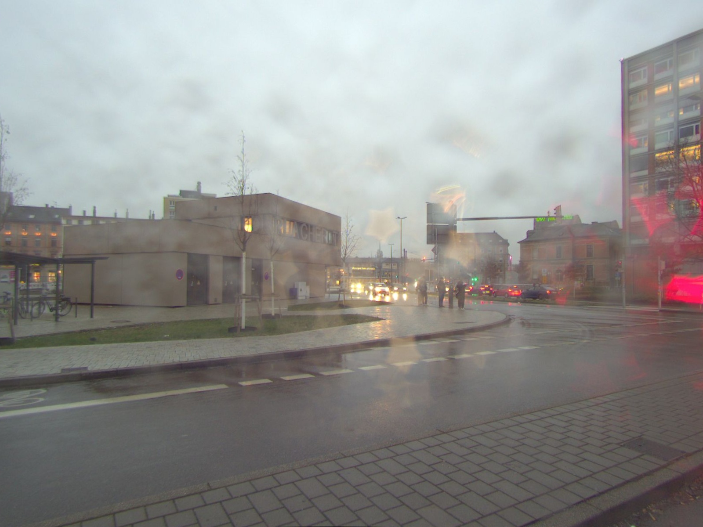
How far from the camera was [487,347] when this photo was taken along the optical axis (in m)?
9.18

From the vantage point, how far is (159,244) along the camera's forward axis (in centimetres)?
2284

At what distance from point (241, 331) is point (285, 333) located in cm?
150

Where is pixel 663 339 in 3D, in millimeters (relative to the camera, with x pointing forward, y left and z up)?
(25810, -18056, -4260)

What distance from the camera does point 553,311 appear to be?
194 ft

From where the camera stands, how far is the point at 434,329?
12012mm

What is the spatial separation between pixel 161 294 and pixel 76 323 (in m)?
7.53

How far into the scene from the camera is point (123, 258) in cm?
2388

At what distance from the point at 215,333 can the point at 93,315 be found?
894 centimetres

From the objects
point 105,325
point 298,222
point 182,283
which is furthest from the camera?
point 298,222

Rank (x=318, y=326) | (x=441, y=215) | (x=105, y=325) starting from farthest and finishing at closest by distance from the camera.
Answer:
(x=441, y=215), (x=105, y=325), (x=318, y=326)

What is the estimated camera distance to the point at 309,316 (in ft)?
59.0

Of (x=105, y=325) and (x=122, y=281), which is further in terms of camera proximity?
(x=122, y=281)

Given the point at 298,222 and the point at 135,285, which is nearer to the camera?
the point at 135,285

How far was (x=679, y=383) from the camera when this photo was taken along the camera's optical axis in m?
25.0

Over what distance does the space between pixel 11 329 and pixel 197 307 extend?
28.5ft

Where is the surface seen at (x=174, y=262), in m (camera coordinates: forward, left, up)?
(22.73, 9.47, 0.05)

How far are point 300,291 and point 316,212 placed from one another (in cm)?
761

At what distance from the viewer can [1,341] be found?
10479 millimetres

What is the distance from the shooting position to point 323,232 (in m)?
39.5

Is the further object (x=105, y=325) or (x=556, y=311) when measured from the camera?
(x=556, y=311)

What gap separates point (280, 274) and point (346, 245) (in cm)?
820

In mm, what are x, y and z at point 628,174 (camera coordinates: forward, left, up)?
(74168, -46076, 14311)
